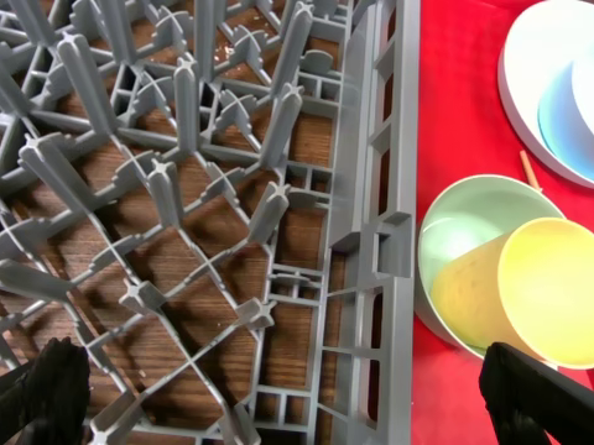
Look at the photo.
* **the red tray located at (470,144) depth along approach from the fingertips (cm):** 24.8
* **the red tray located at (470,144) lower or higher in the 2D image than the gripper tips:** higher
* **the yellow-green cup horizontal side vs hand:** right
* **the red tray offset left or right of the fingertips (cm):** right: 15.0
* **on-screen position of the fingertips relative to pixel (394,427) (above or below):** above
